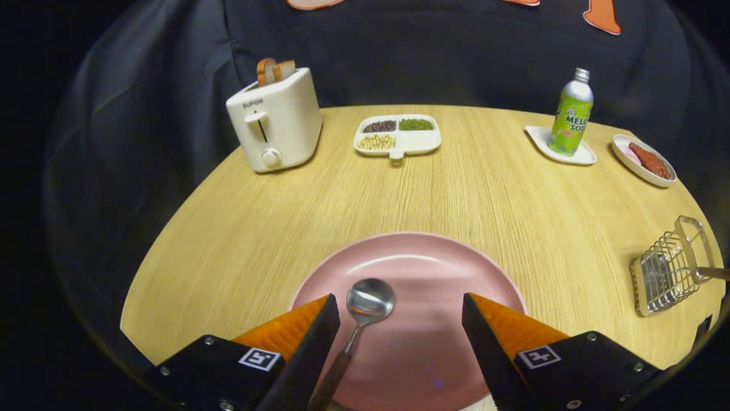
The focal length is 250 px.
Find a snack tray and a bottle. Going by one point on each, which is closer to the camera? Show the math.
Snack tray: at (397, 134), depth ~ 46.6 cm
Bottle: at (570, 113), depth ~ 34.8 cm
Compare the depths: 34.8 < 46.6
Closer: bottle
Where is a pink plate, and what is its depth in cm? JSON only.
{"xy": [432, 273], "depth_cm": 23.6}
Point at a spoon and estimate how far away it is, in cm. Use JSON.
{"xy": [362, 319], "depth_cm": 19.5}
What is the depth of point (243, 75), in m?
0.65
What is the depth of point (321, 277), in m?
0.22
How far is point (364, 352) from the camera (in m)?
0.18
